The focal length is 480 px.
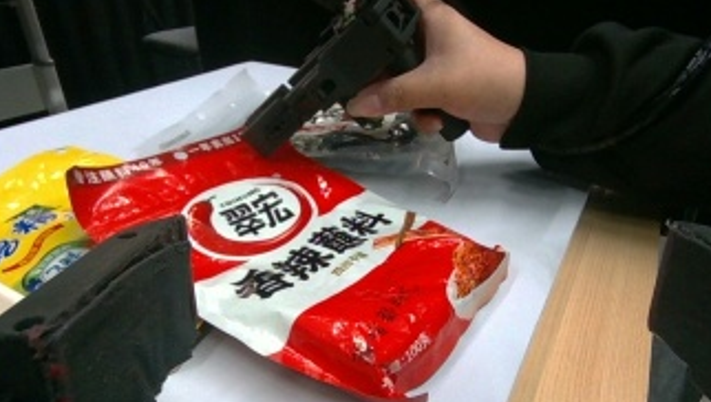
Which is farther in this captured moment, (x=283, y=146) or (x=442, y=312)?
(x=283, y=146)

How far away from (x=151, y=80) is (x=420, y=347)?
2470 mm

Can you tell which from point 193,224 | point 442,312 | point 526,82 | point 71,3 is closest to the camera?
point 442,312

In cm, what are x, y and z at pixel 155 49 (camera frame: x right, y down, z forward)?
(-72.6, -55.0, 180.1)

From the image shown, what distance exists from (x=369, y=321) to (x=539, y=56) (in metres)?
0.208

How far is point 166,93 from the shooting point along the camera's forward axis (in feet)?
1.886

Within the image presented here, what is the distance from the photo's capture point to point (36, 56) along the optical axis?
155.5 cm

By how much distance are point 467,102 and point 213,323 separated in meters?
0.200

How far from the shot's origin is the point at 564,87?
0.974ft

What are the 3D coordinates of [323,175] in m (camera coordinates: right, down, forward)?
(-0.021, -0.017, 0.331)

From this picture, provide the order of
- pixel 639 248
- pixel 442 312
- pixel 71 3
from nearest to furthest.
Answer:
pixel 442 312
pixel 639 248
pixel 71 3

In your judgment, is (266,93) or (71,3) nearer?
(266,93)

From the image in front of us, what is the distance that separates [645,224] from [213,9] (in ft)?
4.388

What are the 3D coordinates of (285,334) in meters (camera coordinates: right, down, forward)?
(-0.030, 0.058, 0.205)

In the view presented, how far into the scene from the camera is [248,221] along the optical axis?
11.10 inches

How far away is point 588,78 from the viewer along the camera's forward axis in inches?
11.69

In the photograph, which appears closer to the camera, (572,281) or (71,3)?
(572,281)

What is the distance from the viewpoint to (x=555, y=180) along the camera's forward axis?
0.385m

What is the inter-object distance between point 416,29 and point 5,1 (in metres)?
1.835

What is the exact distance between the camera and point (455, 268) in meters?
0.244

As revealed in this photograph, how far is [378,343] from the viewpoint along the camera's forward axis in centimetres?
19.7

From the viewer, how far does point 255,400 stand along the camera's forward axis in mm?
196

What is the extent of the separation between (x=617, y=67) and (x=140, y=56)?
2.381m
